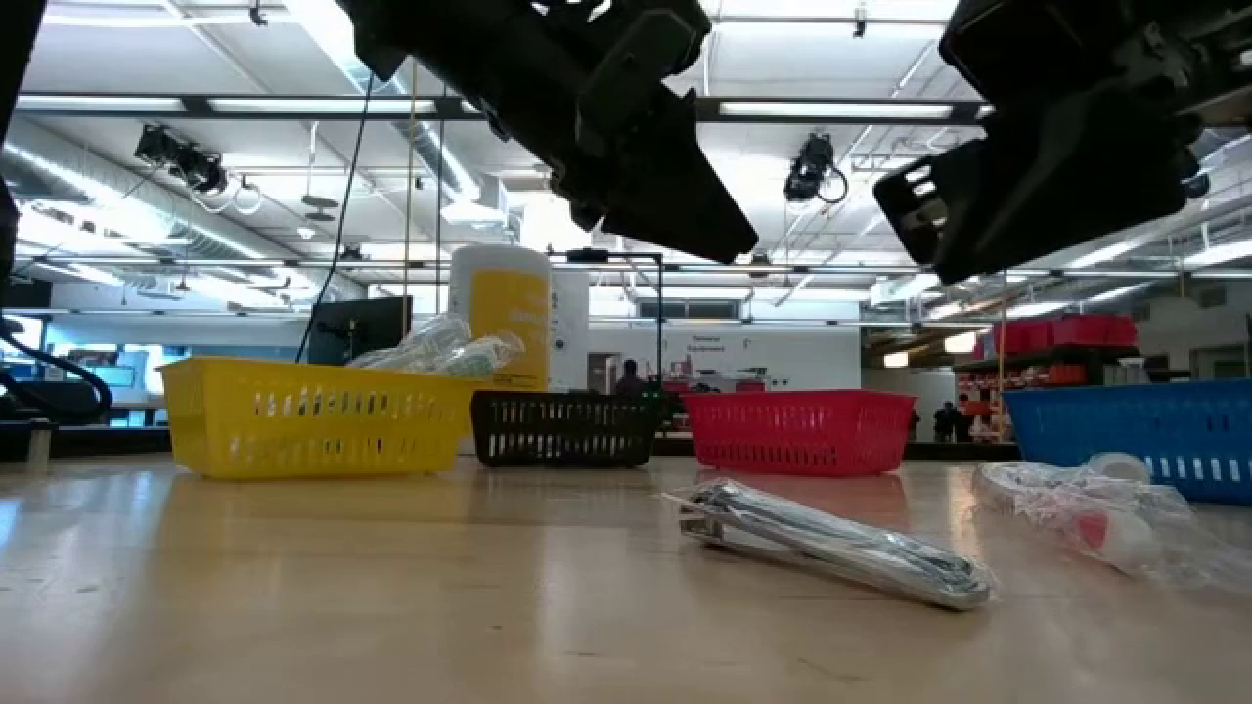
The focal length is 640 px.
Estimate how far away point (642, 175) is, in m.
0.294
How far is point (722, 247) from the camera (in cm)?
35.2
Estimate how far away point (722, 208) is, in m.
0.308
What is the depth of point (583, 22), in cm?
30.3
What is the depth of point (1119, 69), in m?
0.257
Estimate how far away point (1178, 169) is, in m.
0.241
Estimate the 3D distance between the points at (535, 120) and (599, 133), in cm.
8.2
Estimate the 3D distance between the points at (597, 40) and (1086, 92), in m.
0.202
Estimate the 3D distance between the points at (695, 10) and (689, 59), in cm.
7.0
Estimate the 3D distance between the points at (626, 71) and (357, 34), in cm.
15.3
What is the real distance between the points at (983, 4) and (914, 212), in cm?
10.7
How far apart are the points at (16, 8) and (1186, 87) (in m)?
0.625
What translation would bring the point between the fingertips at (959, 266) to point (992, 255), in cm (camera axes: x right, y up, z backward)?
0.7, 0.3, 1.1
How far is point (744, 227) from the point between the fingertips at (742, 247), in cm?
2.4
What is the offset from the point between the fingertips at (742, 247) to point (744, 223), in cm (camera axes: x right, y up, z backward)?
-0.3, 0.8, 2.4
